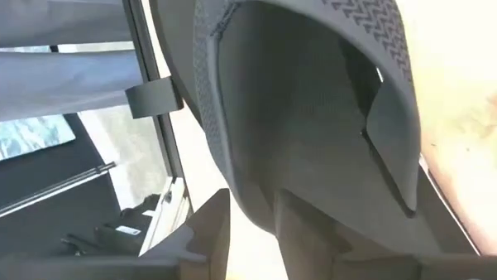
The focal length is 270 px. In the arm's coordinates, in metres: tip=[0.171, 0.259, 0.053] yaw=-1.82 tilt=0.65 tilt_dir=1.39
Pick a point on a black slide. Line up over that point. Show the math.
Black slide: at (315, 124)
Where the gripper would land: (300, 160)
Gap right in the image ≈ 0.003 m
Gap up in the image ≈ 0.018 m
Image right, in the arm's axes = (cos(yaw), sin(yaw)) = (cos(-1.82), sin(-1.82)) = (-0.247, -0.969)
Image up, in the arm's axes = (-sin(yaw), cos(yaw)) = (0.969, -0.247)
Move = gap right × image right + gap up × image up = 0.003 × (-0.247, -0.969) + 0.018 × (0.969, -0.247) = (0.017, -0.007) m
New position = tip + move = (0.171, 0.259) + (0.017, -0.007) = (0.188, 0.252) m
Distance to move = √(0.017² + (-0.007)²) = 0.018 m
Already lined up (within 0.02 m)? 0.018 < 0.02, so yes
